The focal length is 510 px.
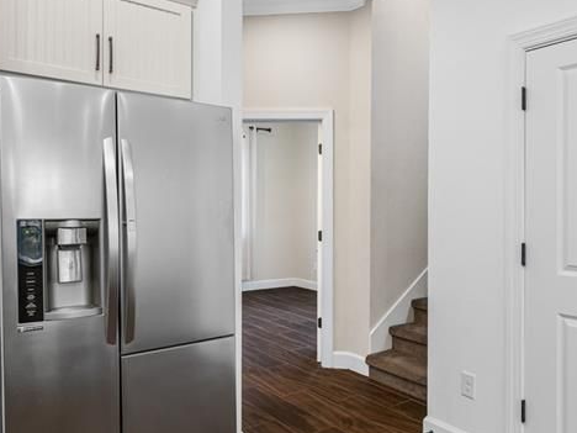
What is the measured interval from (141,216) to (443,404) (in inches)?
74.1

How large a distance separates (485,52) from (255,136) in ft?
19.5

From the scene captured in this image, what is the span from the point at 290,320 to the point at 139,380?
3964 mm

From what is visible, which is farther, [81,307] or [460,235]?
[460,235]

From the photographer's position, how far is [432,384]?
2835 millimetres

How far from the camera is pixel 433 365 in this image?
283cm

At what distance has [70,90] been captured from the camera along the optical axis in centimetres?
205

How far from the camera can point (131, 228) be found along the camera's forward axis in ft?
7.01

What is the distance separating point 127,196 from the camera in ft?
7.00

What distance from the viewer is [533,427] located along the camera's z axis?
2.28 meters

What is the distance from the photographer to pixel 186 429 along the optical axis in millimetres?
2320

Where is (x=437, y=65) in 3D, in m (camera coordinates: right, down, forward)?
(0.84, -0.84, 2.80)

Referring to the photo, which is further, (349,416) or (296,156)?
(296,156)

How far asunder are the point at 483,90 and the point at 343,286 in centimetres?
215

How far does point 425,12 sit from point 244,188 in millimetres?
4375

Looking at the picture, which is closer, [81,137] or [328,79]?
[81,137]

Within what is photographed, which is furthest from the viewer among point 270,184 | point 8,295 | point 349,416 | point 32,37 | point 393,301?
point 270,184

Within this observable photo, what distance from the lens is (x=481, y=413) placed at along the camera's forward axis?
253cm

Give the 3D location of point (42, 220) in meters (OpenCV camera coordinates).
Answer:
(-0.90, 0.01, 2.01)

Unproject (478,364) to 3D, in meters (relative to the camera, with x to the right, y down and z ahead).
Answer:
(0.99, 0.76, 2.55)

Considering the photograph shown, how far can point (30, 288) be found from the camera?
6.53ft

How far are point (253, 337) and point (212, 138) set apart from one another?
3314mm

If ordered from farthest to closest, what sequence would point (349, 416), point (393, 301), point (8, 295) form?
point (393, 301), point (349, 416), point (8, 295)
